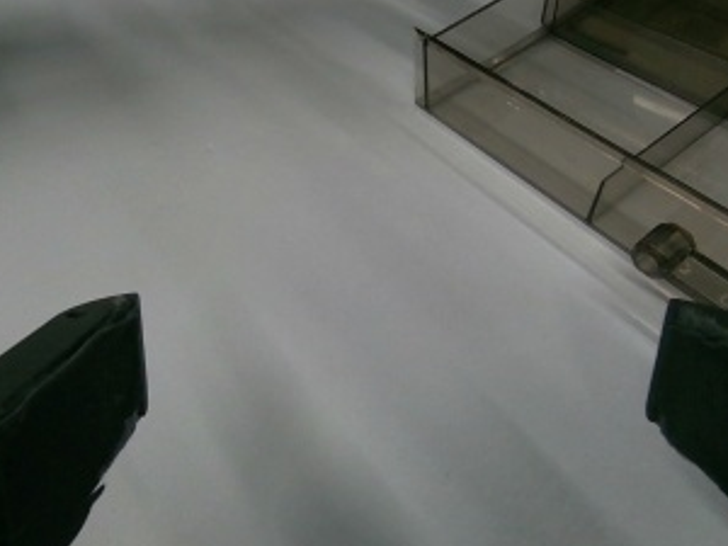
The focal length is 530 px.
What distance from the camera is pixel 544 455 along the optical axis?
12.2cm

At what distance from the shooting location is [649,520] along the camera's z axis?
11.3cm

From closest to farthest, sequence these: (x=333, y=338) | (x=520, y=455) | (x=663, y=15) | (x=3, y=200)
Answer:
(x=520, y=455) → (x=333, y=338) → (x=3, y=200) → (x=663, y=15)

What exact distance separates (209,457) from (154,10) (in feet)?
0.74

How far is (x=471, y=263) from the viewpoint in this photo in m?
0.15

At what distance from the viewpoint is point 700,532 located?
0.364 feet

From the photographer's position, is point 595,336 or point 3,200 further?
point 3,200

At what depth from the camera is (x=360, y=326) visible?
0.475 ft

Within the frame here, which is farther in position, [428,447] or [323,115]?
[323,115]

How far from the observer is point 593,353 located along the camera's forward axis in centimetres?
13.5

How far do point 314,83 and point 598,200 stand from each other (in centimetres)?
11.8

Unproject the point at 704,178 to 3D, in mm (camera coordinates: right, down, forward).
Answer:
(104, -29, 164)

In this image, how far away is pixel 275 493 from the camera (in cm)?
12.1

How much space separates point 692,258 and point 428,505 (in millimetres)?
85

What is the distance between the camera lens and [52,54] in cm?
24.0

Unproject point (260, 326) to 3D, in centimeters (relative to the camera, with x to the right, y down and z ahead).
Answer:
(-2.9, 1.5, 14.7)

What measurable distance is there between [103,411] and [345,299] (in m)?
0.09

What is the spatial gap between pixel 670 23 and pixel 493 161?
0.331 ft

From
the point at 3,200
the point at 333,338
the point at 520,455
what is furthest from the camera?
the point at 3,200

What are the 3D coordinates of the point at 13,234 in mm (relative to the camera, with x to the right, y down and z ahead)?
(-121, -13, 176)

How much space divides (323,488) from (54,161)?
0.529 feet

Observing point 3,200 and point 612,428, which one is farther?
point 3,200

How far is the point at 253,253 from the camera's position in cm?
16.2
